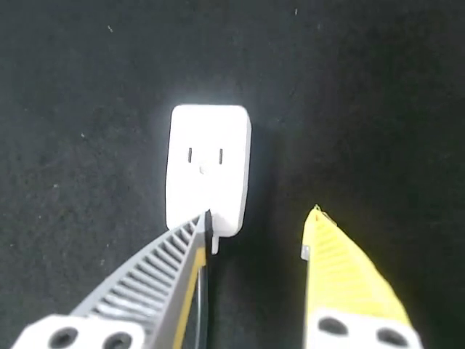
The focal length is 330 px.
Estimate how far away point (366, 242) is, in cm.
13.6
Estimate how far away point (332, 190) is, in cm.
14.2
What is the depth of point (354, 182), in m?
0.14
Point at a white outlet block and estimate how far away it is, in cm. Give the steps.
Pixel: (208, 150)
Edge pixels: (166, 175), (247, 181)
Size in pixels = sqrt((247 - 166)**2 + (181 - 175)**2) = 81 px
Actual size ~ 3.4 cm
Depth = focal length * actual size / size in pixels = 330 * 3.4 / 81 = 13.9 cm
